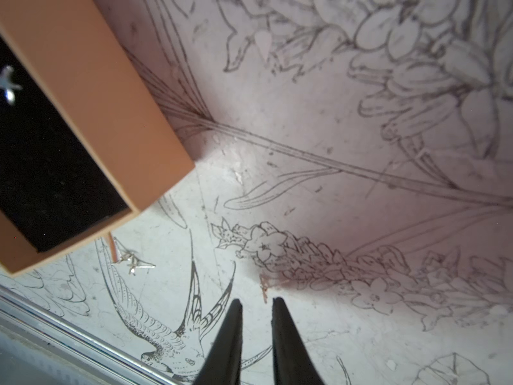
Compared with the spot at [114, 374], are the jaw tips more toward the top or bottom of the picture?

top

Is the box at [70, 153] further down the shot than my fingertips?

no

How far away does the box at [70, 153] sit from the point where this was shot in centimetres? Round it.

7 cm

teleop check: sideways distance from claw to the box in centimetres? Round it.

left by 6 cm

